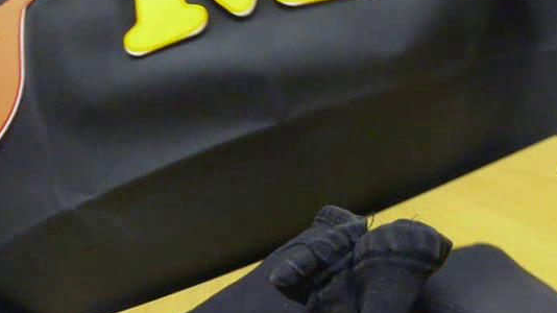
The estimated depth of the point at (144, 88) from the camera is 35.2 cm.
From the viewpoint of this photo, the point at (173, 30) is 35.2 cm away.
Measured from the camera, the point at (269, 11) is 36.5 cm away.
The range from the camera to the point at (488, 131) is 42.2 cm.
Between the point at (489, 148) and the point at (412, 8), the more distant from the lens is the point at (489, 148).
The point at (182, 165) sits 37.0 cm from the camera.
